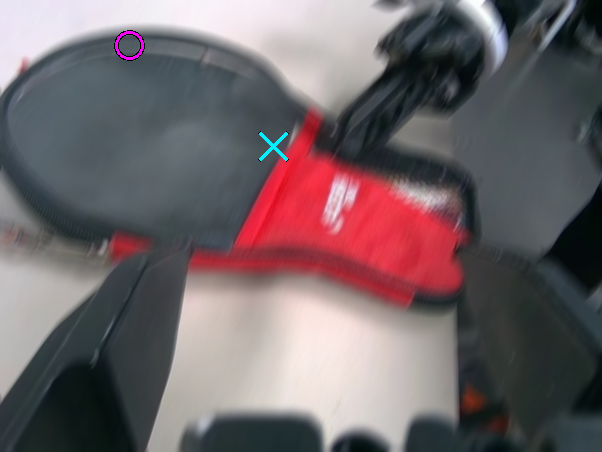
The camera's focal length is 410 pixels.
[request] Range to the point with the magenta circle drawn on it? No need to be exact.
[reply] 23 centimeters
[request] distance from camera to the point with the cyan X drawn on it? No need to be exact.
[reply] 24 centimeters
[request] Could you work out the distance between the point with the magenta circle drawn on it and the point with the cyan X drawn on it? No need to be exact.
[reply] 10 centimeters
